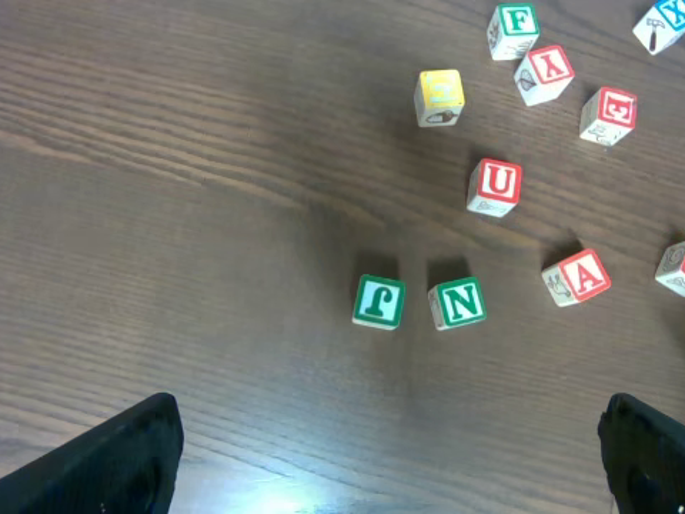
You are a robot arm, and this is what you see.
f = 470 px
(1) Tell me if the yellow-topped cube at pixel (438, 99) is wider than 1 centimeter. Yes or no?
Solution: yes
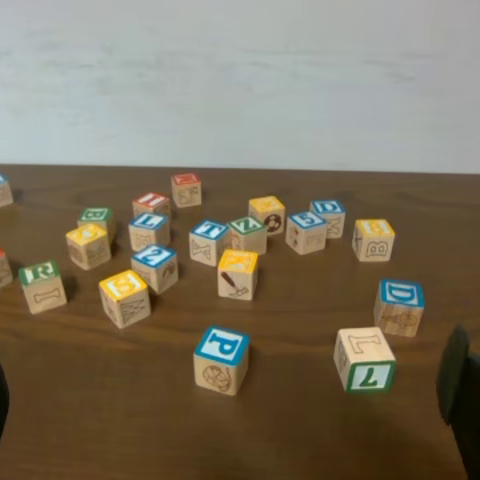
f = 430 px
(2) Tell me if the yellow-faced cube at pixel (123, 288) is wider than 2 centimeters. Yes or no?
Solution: yes
